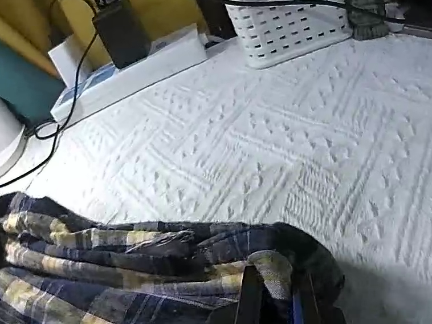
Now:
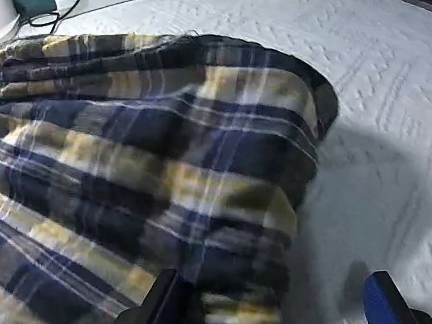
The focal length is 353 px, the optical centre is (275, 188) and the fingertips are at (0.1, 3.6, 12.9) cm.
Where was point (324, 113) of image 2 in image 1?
[318, 283]
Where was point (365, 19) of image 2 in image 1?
[375, 79]
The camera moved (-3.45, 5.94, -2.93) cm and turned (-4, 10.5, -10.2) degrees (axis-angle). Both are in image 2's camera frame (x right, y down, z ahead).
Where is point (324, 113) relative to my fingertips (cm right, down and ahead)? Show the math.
In image 1: (318, 283)
Lens distortion: small
Without the rotation = (318, 283) rotated by (4, -10.5, 10.2) degrees = (238, 257)
Disparity in y = 257 - 113 = 144 px
Pixels from centre = 257 - 188 = 69 px
Depth = (focal length * move down - pixels from centre * move ahead) / disparity = (353 * 5.94 - 69 * (-2.93)) / 144 = (2096.82 - (-202.17)) / 144 = 2298.99 / 144 = 16.0 cm
Right of the camera = (x - centre x) * depth / focal length = (324 - 275) * 16.0 / 353 = 2.2 cm
Down from the camera = (y - centre y) * depth / focal length = (113 - 188) * 16.0 / 353 = -3.4 cm
Offset = (right, down, depth) - fingertips = (2.2, -3.4, 16.0) - (0.1, 3.6, 12.9) = (2.1, -7.0, 3.1) cm
Between the fingers? no
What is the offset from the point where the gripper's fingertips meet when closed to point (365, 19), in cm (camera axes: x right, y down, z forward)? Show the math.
In image 1: (375, 79)
Lens distortion: too large to triangulate
Depth: about 26.5 cm
Right of the camera: about 7.6 cm
Down from the camera: about -14.2 cm
Offset = (right, down, depth) - fingertips = (7.6, -14.2, 26.5) - (0.1, 3.6, 12.9) = (7.5, -17.8, 13.6) cm
Between the fingers? no
